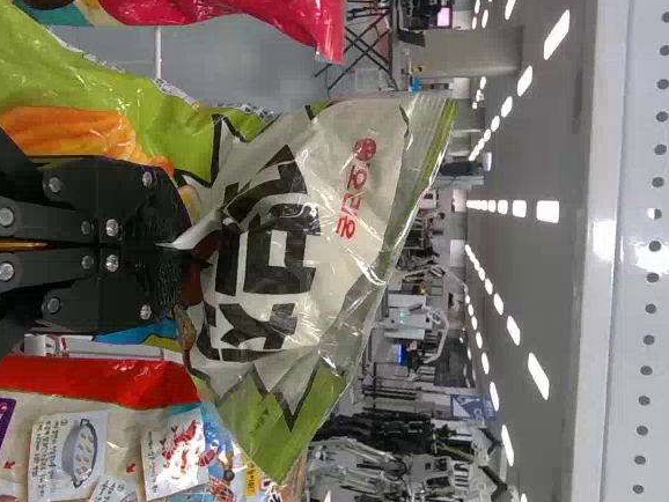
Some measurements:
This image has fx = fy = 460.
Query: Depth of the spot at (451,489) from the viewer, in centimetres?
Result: 308.9 cm.
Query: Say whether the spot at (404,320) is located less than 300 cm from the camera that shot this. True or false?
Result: False.
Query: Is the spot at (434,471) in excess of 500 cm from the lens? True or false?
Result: False.
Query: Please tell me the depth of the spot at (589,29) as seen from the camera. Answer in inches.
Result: 8.8 in.
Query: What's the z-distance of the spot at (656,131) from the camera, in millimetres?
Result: 218 mm.
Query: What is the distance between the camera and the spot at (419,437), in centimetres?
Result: 353.3 cm.
